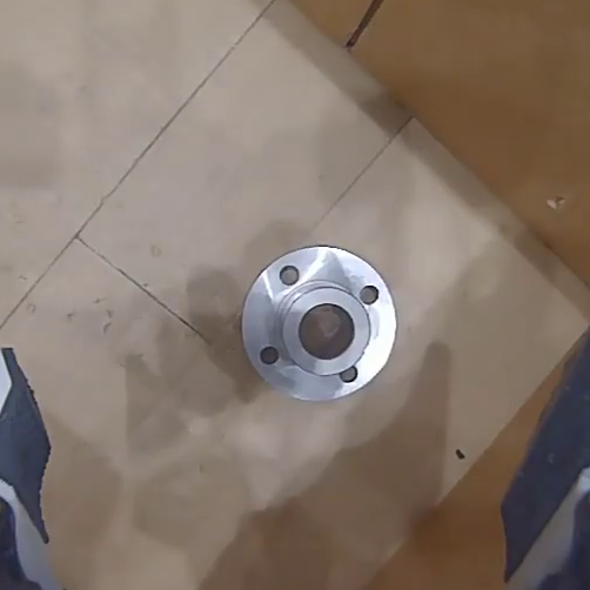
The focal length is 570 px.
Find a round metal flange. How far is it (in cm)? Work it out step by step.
Position in the image: (321, 314)
Edges: (319, 246), (319, 400)
Span in pixels = 400 - 246 = 154 px
Real span ≈ 5.6 cm
Depth = focal length × real span / span in pixels = 570 × 5.6 / 154 = 20.7 cm
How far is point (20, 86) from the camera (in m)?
0.188
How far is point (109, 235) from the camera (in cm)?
20.0
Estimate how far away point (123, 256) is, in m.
0.201
